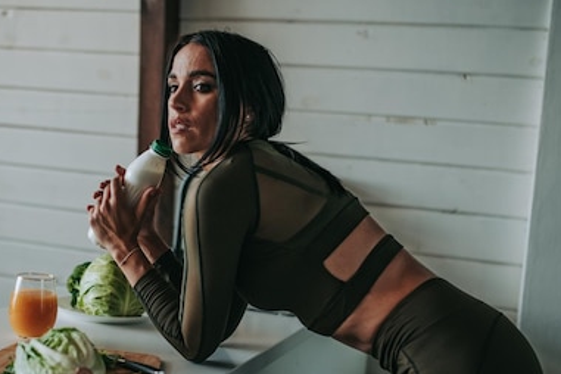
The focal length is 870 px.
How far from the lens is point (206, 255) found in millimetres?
1535

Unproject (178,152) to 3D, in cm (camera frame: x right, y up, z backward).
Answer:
(-21, 7, -182)

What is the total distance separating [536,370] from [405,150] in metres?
1.06

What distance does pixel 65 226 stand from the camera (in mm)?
2938

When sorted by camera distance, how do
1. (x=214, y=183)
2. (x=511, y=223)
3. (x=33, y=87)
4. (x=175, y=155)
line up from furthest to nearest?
(x=33, y=87) > (x=511, y=223) > (x=175, y=155) > (x=214, y=183)

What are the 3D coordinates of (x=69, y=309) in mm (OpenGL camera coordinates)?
(-494, -289, -2012)

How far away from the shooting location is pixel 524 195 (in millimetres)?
2462

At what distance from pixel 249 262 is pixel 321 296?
14 cm

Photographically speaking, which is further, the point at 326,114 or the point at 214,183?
the point at 326,114

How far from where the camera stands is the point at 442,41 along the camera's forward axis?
2.48 metres

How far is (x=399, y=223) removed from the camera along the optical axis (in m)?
2.55

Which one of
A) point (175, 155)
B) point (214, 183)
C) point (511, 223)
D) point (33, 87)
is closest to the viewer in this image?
point (214, 183)

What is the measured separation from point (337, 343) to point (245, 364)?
2.26ft

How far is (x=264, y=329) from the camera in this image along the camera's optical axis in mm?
2093

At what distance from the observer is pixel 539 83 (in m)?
2.43

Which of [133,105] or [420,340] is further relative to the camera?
[133,105]

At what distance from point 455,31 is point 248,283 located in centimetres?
119

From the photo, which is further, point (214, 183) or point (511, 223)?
point (511, 223)

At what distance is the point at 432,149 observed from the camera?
252cm

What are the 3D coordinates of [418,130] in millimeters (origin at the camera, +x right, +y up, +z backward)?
(393, 162, -2525)

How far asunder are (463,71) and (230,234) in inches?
46.8

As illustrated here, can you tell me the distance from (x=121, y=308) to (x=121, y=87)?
1054 mm

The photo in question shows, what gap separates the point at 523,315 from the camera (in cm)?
241
